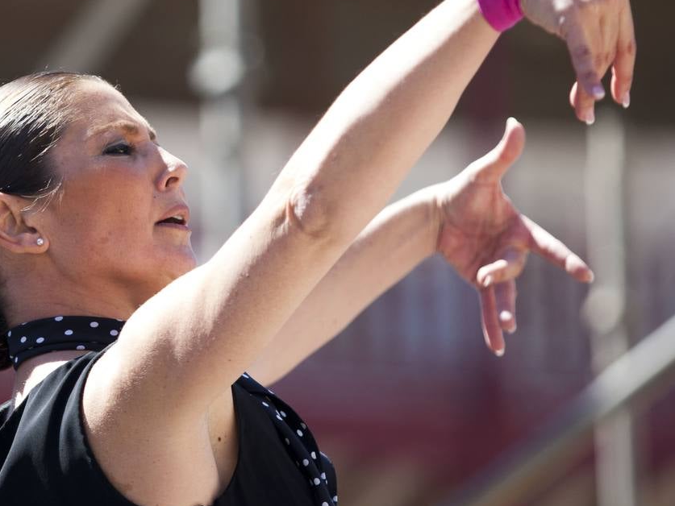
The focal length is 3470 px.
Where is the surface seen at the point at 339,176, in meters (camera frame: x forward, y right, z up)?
(2.95, 0.00, 0.06)

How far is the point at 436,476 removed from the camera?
54.2ft

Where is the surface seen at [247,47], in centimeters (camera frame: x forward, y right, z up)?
(851, -22, 51)

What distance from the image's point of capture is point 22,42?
21508 mm

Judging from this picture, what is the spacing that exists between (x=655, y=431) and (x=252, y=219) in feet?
46.5

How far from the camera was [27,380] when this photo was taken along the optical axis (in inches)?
143

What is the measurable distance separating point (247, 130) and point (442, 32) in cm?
555

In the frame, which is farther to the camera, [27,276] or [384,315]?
[384,315]

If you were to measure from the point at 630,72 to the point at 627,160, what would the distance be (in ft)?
20.6

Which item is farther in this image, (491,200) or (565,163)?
(565,163)

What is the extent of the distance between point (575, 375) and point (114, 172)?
1383 cm

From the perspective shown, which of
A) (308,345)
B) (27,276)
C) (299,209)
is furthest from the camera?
(308,345)

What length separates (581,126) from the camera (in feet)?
72.5

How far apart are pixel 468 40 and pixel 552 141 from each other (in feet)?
65.2

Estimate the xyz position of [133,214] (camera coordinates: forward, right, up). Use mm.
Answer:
(3679, -217, 41)

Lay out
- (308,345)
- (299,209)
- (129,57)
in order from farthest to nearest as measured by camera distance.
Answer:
1. (129,57)
2. (308,345)
3. (299,209)

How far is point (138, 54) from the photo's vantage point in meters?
22.1

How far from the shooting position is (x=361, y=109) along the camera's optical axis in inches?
117

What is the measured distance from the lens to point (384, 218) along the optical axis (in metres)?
4.37

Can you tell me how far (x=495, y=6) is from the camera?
3038mm

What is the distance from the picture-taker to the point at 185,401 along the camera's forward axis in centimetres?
311

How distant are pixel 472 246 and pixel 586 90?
3.88ft
